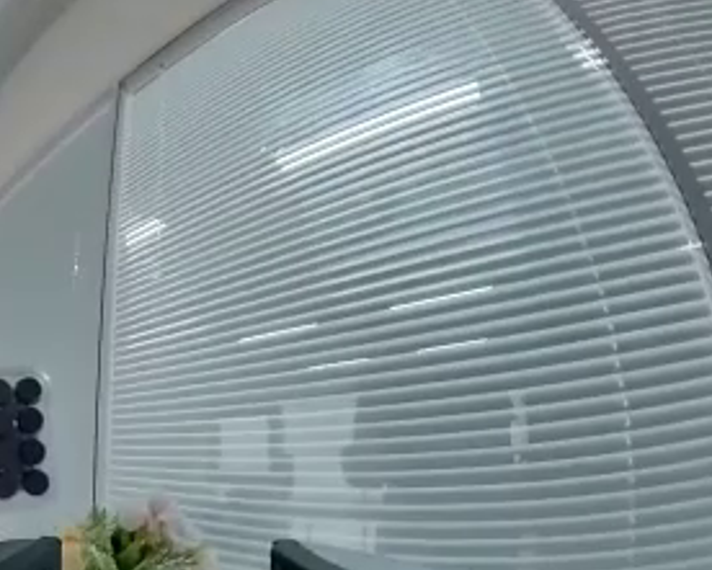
Query: How far is the point at (109, 421) from where the picture was taken?
Result: about 662 mm
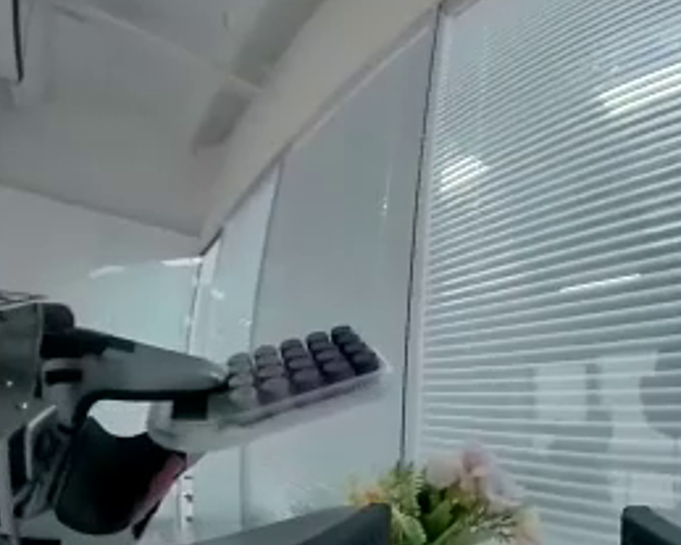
Query: How far is the calculator located at (301, 369) from where the picture was taken?
Result: about 241 mm
